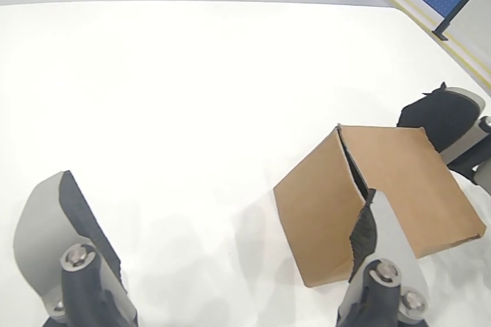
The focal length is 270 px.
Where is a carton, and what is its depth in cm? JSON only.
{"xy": [398, 196], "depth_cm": 14.5}
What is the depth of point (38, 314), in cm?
13.5
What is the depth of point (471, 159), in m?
0.194
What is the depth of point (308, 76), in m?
0.322
